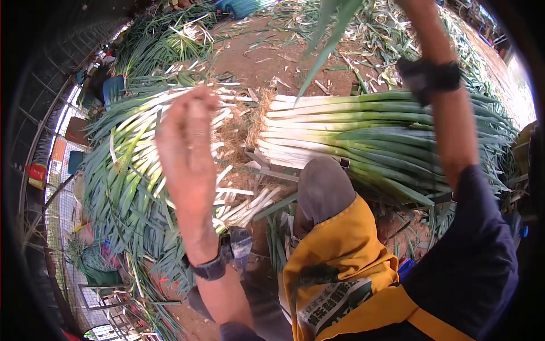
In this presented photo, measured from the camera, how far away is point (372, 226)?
36.1 centimetres

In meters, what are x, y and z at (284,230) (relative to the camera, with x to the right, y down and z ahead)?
(0.043, 0.282, 0.807)

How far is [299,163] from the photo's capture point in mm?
605

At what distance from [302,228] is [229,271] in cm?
53.3

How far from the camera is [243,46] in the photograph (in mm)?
1248

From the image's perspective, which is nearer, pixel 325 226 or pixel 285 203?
pixel 325 226

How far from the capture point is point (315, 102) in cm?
54.8

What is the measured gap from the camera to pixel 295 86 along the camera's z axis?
1.020 metres

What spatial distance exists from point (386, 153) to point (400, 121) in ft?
0.342

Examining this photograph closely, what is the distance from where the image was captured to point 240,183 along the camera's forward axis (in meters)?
0.875

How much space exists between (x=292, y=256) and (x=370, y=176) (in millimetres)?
339

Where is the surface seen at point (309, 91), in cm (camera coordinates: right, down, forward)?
(20.8, -49.2, 98.6)

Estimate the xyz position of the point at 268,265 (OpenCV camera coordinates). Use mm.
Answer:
(-38, 492, 821)

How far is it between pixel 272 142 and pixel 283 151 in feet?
0.162

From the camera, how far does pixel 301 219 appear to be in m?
0.727

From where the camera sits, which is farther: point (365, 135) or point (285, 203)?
point (285, 203)

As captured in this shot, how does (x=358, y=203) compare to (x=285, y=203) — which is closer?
(x=358, y=203)

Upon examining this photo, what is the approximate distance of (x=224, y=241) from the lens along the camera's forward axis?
8.63 inches

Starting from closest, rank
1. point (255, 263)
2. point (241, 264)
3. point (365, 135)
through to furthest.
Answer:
point (241, 264) < point (365, 135) < point (255, 263)

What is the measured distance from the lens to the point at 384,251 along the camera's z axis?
392 mm

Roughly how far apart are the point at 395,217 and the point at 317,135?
24.01 inches

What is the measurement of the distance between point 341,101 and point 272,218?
0.614 meters

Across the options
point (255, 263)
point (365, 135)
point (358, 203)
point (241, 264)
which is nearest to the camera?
point (241, 264)
